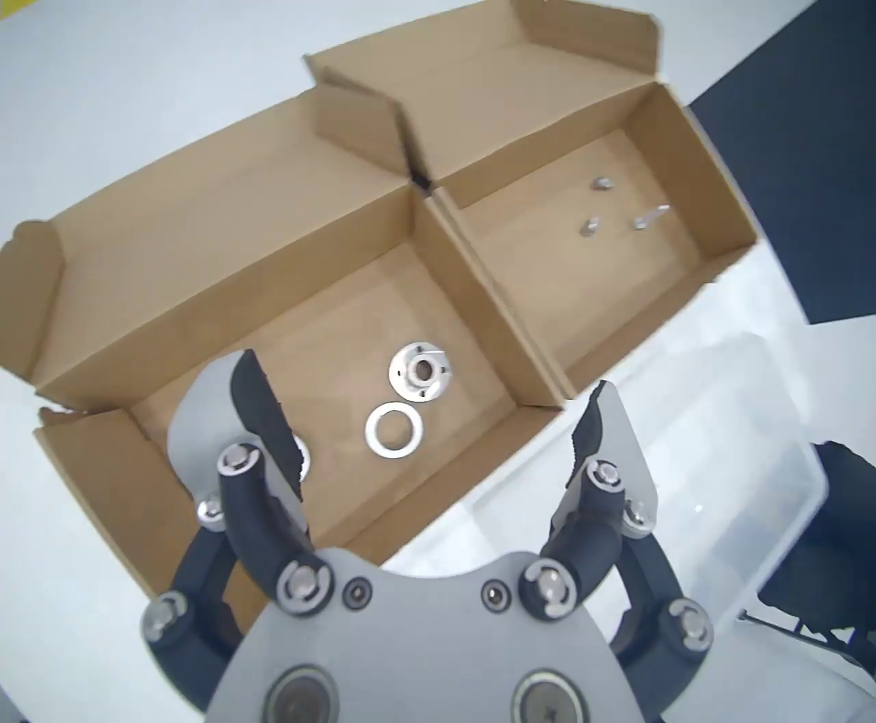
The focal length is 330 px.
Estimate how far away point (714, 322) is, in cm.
40.1
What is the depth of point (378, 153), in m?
0.28
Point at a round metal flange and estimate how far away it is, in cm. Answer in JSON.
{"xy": [421, 372], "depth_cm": 30.0}
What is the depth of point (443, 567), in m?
0.30
